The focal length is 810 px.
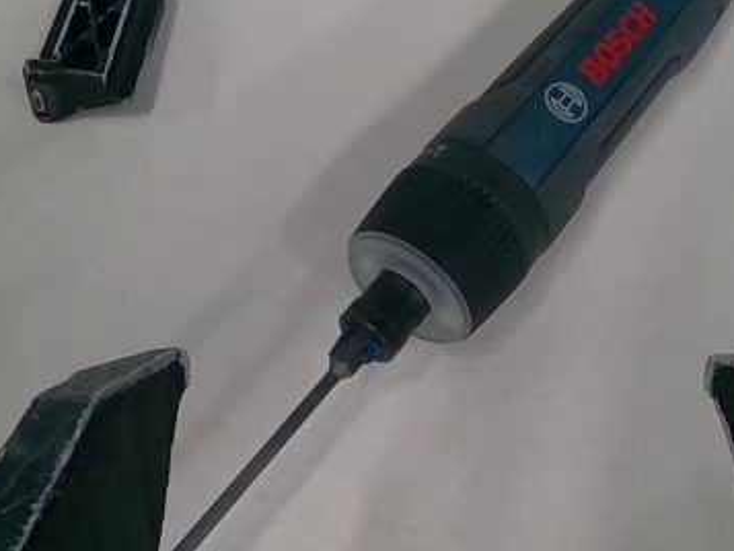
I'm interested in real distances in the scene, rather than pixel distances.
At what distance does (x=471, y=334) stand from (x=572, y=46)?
0.08 meters

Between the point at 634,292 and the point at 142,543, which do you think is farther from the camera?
the point at 634,292

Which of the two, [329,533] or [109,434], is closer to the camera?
[109,434]

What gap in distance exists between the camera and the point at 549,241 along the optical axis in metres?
0.19

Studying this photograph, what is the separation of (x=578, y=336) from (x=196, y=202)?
100 millimetres

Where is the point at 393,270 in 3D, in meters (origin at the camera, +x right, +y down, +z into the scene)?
(0.006, -0.001, 0.182)

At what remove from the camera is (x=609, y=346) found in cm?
18.9

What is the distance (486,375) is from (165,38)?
13.2cm

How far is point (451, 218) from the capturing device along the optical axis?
0.580ft

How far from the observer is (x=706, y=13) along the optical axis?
22.4cm

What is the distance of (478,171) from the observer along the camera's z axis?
0.18 metres

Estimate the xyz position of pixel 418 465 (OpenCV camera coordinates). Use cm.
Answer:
(1.1, 4.1, 17.3)

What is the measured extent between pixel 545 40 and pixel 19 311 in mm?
144

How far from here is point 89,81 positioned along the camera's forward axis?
0.22 metres

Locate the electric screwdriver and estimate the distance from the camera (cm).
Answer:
(568, 138), 19.1 cm

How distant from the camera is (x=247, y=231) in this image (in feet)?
0.67

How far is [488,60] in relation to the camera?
236 mm

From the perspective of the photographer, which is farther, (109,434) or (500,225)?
(500,225)
